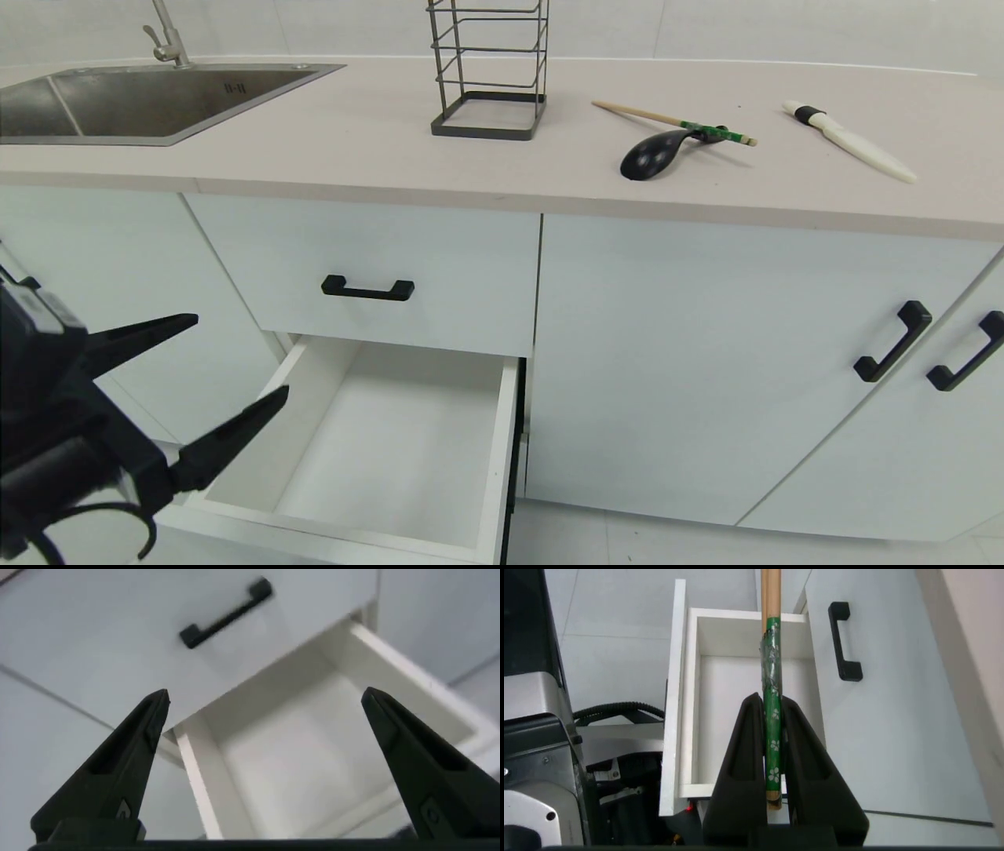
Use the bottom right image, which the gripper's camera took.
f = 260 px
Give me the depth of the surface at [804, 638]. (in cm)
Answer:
41.1 centimetres
